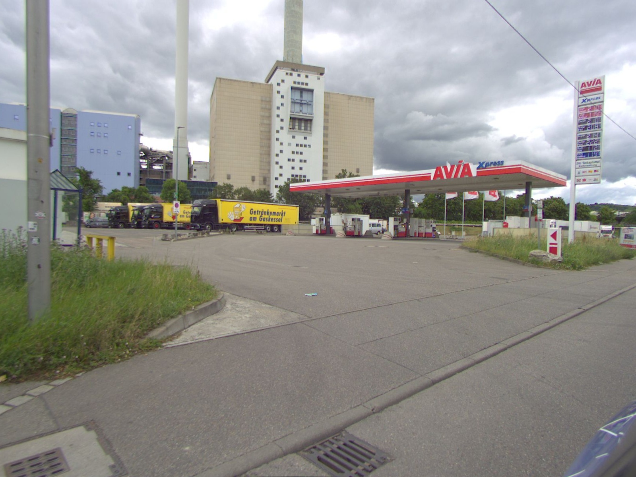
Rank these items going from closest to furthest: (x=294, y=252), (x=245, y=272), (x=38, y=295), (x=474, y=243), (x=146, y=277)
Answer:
1. (x=38, y=295)
2. (x=146, y=277)
3. (x=245, y=272)
4. (x=294, y=252)
5. (x=474, y=243)

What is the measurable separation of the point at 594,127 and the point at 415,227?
1719cm

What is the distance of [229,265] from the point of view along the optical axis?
13796mm

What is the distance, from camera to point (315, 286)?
9126 millimetres

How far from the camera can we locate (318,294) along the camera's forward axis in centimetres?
804

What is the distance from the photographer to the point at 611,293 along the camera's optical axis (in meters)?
10.1

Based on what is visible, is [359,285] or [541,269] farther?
[541,269]

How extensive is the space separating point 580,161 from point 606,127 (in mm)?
2152

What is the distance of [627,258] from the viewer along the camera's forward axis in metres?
19.9

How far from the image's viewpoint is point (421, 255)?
61.1 feet

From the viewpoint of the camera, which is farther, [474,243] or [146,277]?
[474,243]

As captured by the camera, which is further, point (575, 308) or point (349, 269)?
point (349, 269)

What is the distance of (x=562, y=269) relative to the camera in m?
15.1

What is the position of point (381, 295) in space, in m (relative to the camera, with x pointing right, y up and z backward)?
(1.29, -1.12, -8.22)

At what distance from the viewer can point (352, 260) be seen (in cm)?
1651

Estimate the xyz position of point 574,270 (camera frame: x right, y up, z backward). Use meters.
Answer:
(9.22, -1.11, -14.80)

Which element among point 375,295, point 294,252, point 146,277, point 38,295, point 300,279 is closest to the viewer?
point 38,295

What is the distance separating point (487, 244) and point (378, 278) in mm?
12275

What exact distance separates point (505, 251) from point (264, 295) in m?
15.1

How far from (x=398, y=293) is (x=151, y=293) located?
5.17 metres

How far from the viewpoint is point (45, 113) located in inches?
154

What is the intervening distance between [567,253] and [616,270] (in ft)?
5.97

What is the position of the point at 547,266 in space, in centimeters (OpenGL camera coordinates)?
(889, -104, -1588)
